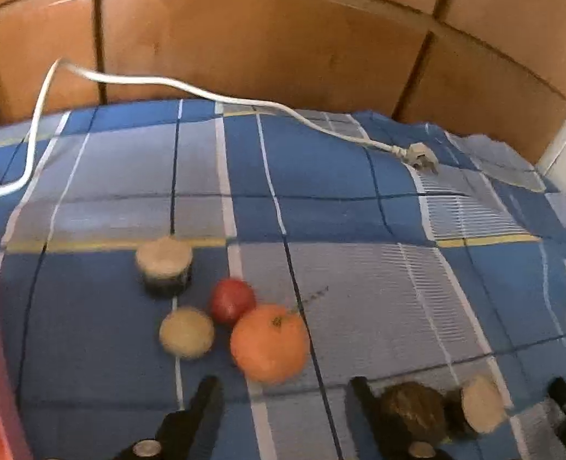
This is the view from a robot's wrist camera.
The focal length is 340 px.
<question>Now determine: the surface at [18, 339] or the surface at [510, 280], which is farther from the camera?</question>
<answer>The surface at [510, 280].</answer>
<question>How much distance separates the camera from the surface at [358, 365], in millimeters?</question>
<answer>184 mm.</answer>
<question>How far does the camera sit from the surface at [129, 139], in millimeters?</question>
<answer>295 mm.</answer>
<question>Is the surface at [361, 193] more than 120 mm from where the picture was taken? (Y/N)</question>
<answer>Y.</answer>
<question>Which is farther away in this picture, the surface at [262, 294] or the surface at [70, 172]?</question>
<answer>The surface at [70, 172].</answer>
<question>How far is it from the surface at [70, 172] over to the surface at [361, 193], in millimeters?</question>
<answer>261 mm.</answer>
